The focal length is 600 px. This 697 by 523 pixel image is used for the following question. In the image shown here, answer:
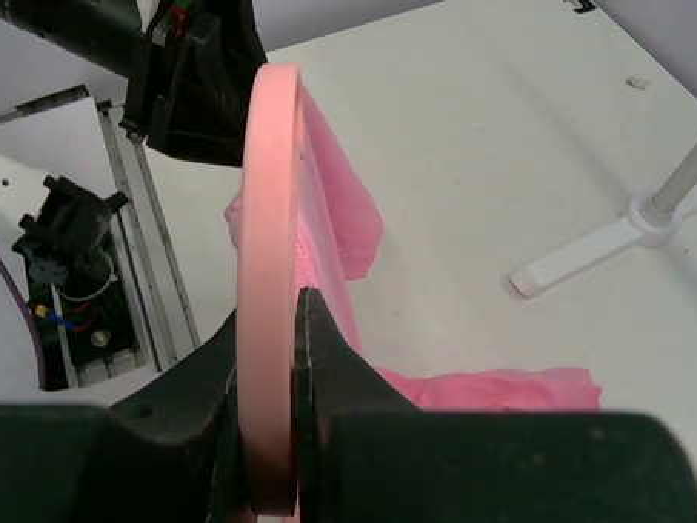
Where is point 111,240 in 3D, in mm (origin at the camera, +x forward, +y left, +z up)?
(692, 279, 24)

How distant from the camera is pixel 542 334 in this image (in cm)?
63.5

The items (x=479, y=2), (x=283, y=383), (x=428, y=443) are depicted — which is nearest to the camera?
(x=428, y=443)

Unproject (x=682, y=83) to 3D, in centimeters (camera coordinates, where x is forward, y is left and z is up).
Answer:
(82.8, -45.3, 24.2)

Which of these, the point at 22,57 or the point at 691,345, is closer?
the point at 691,345

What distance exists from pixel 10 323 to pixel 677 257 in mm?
739

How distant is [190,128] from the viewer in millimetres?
338

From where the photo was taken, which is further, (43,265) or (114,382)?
(114,382)

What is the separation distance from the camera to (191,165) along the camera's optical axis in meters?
0.757

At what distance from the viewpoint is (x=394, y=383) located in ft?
1.977

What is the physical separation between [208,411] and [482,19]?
3.053ft

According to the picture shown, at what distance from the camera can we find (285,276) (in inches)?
3.25

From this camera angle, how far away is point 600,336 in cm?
63.4

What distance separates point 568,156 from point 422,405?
377 millimetres

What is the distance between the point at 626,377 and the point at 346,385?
598 millimetres

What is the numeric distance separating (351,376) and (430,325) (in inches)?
21.97

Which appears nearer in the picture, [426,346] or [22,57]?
[426,346]

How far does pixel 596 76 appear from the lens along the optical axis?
0.829 m

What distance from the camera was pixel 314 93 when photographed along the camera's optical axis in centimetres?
82.0

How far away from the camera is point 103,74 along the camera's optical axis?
2.664 ft

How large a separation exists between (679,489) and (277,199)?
61mm

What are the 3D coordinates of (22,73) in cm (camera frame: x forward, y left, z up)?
(76.1, 43.4, 25.0)

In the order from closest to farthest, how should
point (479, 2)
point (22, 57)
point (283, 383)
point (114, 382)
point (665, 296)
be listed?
point (283, 383) < point (114, 382) < point (665, 296) < point (22, 57) < point (479, 2)
